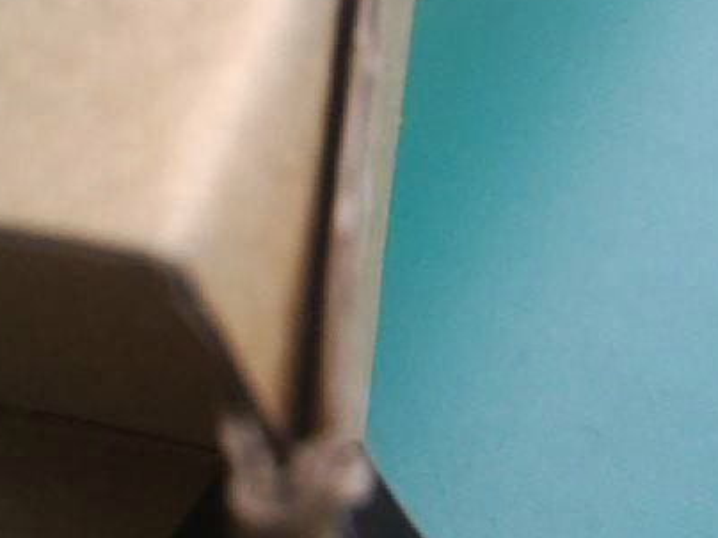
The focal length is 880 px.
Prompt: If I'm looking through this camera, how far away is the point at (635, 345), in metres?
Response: 0.259 metres or so.

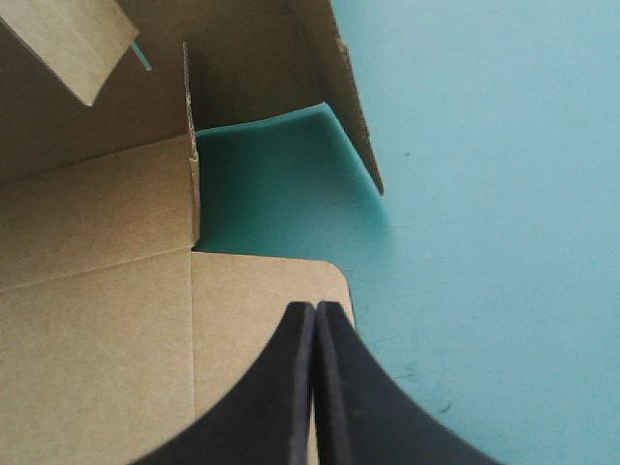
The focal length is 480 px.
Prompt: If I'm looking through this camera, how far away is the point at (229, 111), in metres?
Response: 0.344 metres or so.

